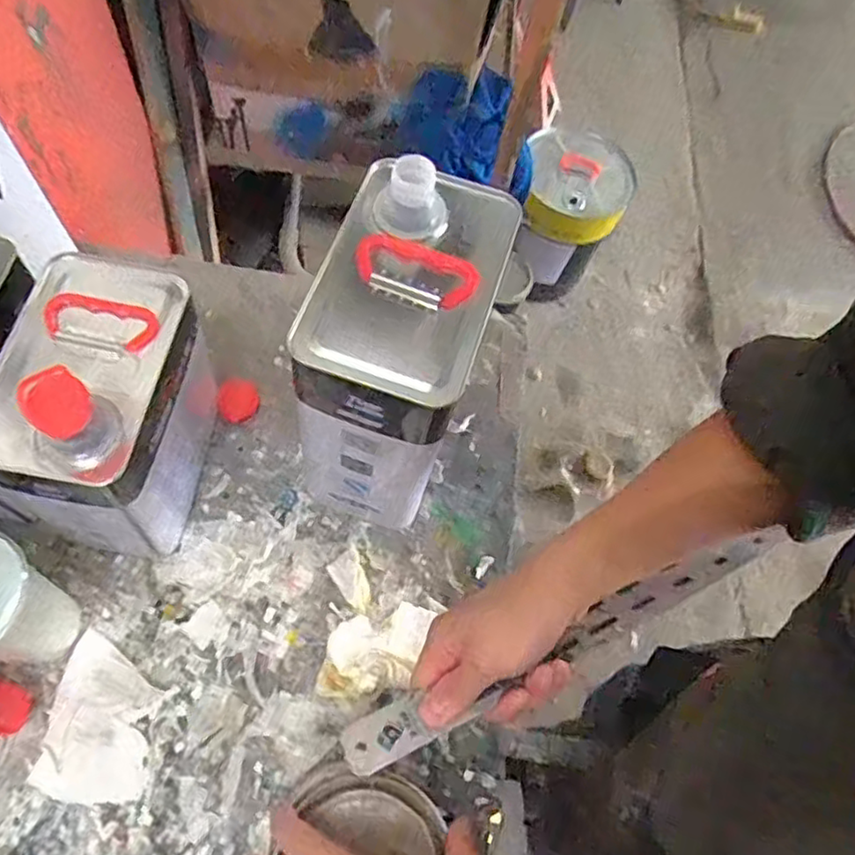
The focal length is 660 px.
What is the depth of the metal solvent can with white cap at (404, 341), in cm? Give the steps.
Endpoints: (449, 175), (322, 502)
True size ≈ 27.3 cm
Apparent size = √((449 − 322)² + (502 − 175)²) = 351 px
Depth = focal length × true size ÷ apparent size = 660 × 27.3 ÷ 351 = 51.3 cm
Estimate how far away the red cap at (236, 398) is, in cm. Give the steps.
Endpoints: (236, 378), (236, 425)
True size ≈ 4.5 cm
Apparent size = 425 − 378 = 47 px
Depth = focal length × true size ÷ apparent size = 660 × 4.5 ÷ 47 = 63.2 cm
